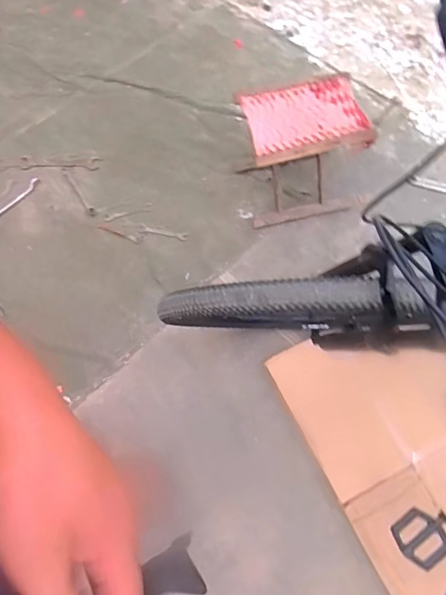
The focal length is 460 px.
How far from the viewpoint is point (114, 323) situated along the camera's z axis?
1.261m

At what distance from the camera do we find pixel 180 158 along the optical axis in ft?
4.870

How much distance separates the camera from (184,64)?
1.671m

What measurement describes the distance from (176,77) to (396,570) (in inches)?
64.50

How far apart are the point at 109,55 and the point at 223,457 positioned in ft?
4.868

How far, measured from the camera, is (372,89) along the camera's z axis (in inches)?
62.29

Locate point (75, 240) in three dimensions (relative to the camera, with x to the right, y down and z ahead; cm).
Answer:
(-44.8, -17.1, 138.3)

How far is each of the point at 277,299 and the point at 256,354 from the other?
1.851ft

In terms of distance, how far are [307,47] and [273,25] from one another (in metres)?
0.164

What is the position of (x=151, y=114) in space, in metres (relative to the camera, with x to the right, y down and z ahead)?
(-0.245, -0.630, 1.581)

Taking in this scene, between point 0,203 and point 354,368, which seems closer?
point 354,368

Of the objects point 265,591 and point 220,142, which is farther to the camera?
point 220,142

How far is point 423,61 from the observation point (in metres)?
1.612

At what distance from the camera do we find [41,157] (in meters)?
1.496

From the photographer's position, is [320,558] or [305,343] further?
[305,343]

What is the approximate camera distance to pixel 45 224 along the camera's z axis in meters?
1.409

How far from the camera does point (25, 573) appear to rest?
204 mm

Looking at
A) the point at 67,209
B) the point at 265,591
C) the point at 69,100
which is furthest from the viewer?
the point at 69,100

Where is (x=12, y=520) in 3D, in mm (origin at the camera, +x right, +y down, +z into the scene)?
(-98, 103, 208)

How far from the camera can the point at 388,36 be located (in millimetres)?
1671

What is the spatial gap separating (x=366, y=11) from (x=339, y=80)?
764 mm

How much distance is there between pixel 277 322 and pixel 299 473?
0.378 metres

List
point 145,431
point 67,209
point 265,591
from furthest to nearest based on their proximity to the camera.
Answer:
1. point 67,209
2. point 145,431
3. point 265,591
